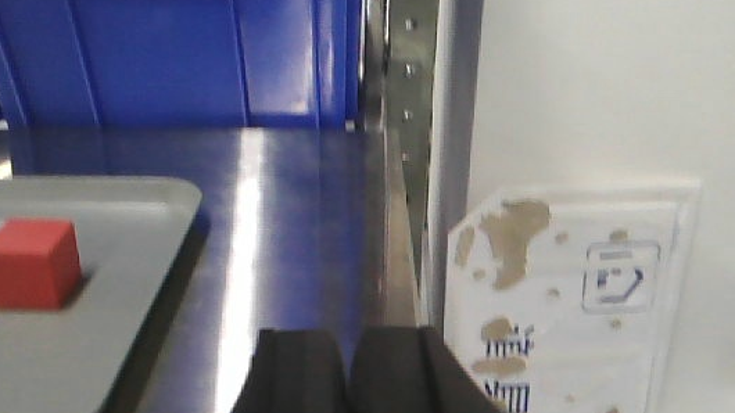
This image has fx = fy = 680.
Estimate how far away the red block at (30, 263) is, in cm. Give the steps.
Physical size: about 4.7 cm
Edges: (30, 219), (30, 308)
Size in the image = 308 - 219 = 89 px
Depth = focal length * physical size / size in the image = 680 * 4.7 / 89 = 35.9 cm
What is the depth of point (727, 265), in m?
0.891
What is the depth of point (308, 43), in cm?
58.3
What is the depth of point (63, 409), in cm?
29.7
